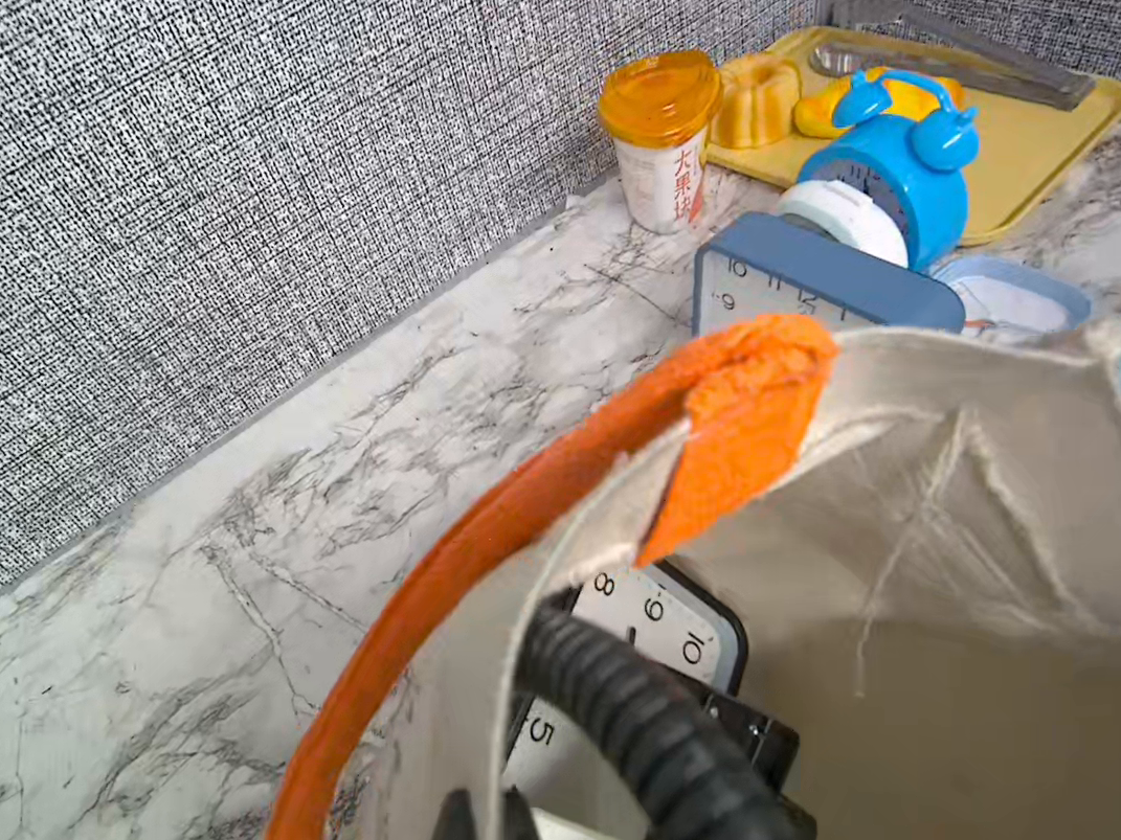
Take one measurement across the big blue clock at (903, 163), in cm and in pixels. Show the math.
Actual size ~ 8.8 cm
Edges: (841, 131), (969, 199)
Size in pixels = sqrt((969 - 841)**2 + (199 - 131)**2) = 145 px
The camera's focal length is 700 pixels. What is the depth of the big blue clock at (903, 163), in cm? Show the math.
Distance from the camera = focal length * actual size / size in pixels = 700 * 8.8 / 145 = 42.5 cm
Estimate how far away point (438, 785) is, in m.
0.098
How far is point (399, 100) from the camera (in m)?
0.576
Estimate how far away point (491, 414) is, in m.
0.518
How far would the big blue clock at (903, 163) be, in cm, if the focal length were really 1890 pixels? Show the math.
Distance from the camera = focal length * actual size / size in pixels = 1890 * 8.8 / 145 = 114.7 cm
